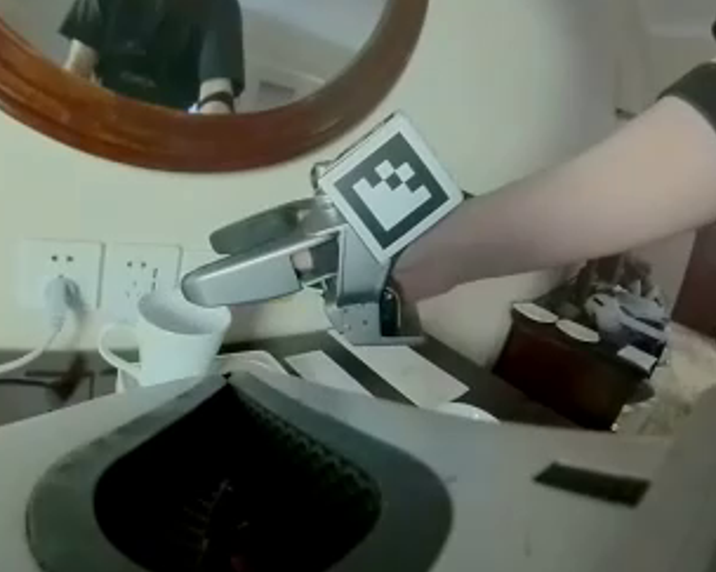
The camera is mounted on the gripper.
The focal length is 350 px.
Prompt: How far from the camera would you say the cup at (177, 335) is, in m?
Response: 0.252 metres

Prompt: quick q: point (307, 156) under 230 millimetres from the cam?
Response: no

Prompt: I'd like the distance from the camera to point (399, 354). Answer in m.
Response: 0.634 metres

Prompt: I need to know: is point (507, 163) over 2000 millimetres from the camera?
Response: no

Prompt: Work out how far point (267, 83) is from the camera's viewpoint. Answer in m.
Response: 0.380 metres

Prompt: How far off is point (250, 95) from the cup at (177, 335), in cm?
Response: 29.4 centimetres

